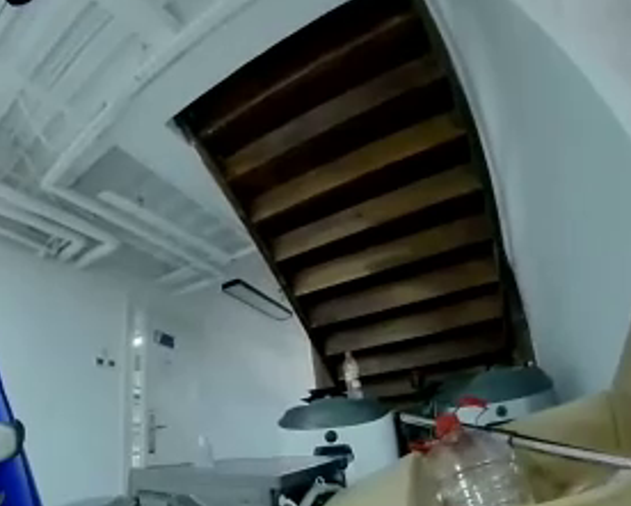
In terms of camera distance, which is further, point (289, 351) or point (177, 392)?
point (289, 351)

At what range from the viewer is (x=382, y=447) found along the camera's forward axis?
138.0cm

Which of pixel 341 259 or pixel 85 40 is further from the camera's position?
pixel 341 259

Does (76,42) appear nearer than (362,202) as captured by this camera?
Yes

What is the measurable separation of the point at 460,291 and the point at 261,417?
2.575 meters

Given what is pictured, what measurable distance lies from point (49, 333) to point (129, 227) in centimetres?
93.1

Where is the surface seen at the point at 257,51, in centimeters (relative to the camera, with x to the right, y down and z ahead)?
(-18.3, -84.1, 140.4)

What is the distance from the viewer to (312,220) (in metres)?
2.088

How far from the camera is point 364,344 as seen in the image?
2406 millimetres

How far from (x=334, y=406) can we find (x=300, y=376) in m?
3.468

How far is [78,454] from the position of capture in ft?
5.365

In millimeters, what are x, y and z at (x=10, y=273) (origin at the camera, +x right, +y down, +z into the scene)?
(-1931, 53, 1646)

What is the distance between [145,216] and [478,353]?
2.352 meters

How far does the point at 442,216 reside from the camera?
6.661ft

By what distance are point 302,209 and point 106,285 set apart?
1.667m

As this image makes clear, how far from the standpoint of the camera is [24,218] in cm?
161.4

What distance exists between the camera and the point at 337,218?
6.698 feet

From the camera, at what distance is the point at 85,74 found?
1.387 meters

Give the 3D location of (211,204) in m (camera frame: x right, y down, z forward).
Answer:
(-0.644, -0.324, 2.190)

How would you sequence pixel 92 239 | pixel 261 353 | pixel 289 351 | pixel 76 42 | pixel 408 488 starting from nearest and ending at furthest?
pixel 408 488 → pixel 76 42 → pixel 92 239 → pixel 261 353 → pixel 289 351

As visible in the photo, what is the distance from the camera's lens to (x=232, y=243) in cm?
305.1

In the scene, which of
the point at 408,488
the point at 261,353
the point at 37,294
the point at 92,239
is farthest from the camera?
the point at 261,353

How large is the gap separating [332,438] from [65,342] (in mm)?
1862
